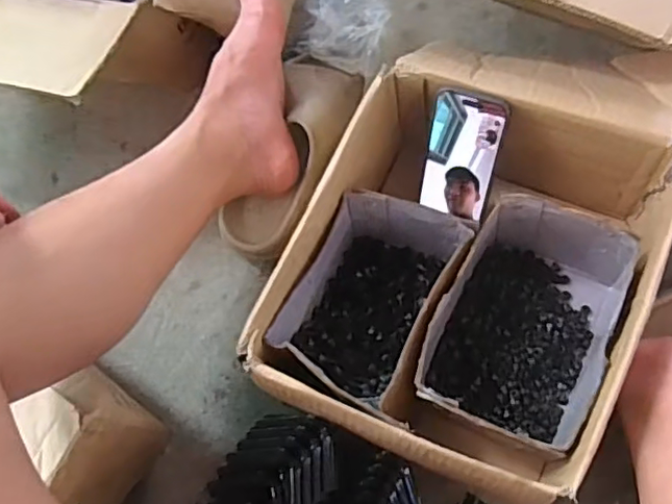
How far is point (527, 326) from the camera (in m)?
0.529
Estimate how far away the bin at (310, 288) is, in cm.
58.3
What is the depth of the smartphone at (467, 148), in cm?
59.8
